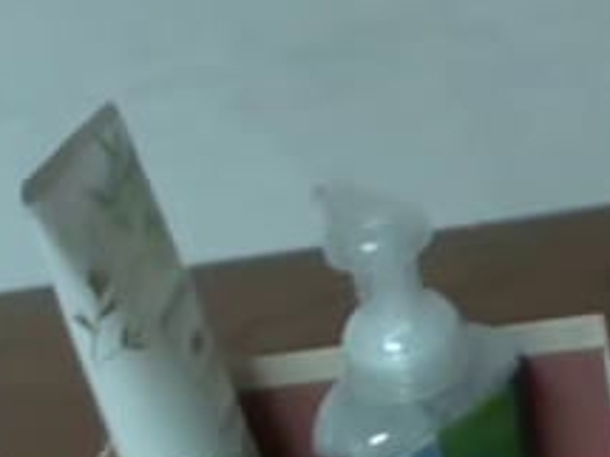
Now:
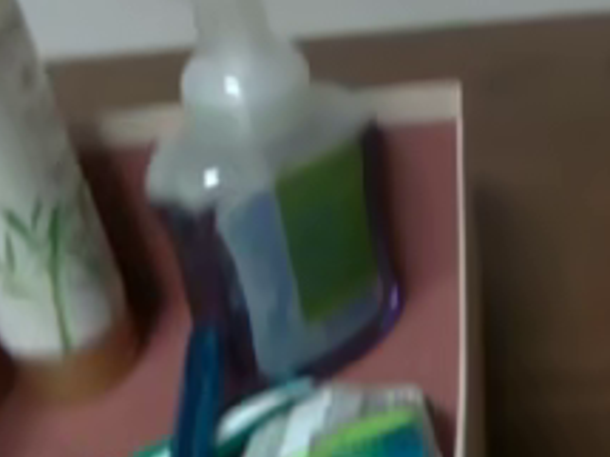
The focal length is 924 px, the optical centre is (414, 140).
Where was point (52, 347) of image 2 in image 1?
out of view
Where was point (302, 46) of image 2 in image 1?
[426, 241]
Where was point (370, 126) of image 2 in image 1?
[519, 363]
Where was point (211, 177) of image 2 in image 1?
[377, 436]
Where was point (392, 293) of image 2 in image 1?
out of view
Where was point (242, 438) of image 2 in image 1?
out of view
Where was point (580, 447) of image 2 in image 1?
out of view
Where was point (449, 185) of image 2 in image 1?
[600, 412]
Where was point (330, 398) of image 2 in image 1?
out of view
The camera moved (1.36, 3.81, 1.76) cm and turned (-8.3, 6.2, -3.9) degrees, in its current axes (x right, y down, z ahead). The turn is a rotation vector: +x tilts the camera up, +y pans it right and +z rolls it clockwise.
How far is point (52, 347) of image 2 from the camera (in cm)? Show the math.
In image 1: out of view, so can't triangulate
Depth by eye: about 32.8 cm
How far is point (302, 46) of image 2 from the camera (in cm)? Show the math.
In image 1: (426, 241)
Lens distortion: small
Corrected for the turn = (426, 241) rotated by (8.3, -6.2, 3.9) degrees = (324, 104)
Parallax in y = 104 - 46 = 58 px
Pixels from centre = 104 - 140 = -36 px
Depth = (focal length * move down - pixels from centre * move ahead) / parallax = (924 * 3.81 - (-36) * 1.76) / 58 = (3520.44 - (-63.36)) / 58 = 3583.8 / 58 = 61.8 cm
